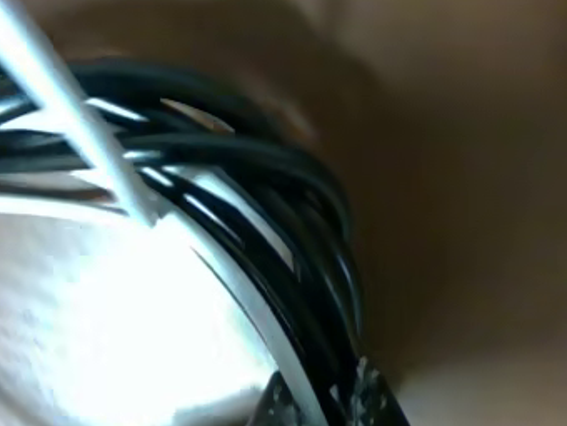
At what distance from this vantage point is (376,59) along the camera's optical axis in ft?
0.297

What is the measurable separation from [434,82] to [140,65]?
1.91 inches

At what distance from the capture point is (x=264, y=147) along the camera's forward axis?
0.089 meters

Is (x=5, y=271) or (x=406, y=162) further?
(x=5, y=271)

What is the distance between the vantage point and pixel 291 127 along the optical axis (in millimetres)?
95

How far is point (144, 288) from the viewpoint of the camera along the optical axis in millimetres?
109

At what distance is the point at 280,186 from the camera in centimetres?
9.3

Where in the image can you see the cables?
[204,221]

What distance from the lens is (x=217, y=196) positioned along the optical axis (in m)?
0.091

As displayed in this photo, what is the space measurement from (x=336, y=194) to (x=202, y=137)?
2.4 centimetres

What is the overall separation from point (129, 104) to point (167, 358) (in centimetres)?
5.2

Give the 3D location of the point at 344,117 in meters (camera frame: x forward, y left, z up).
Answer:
(0.093, -0.011, 0.016)

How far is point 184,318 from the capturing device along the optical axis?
0.108 metres

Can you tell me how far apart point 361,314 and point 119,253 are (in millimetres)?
49

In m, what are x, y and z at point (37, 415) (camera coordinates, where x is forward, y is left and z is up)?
(0.118, 0.053, -0.044)

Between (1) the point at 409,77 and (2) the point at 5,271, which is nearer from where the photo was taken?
(1) the point at 409,77

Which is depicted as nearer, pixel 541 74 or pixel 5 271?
pixel 541 74

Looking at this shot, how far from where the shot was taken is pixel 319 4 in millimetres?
90
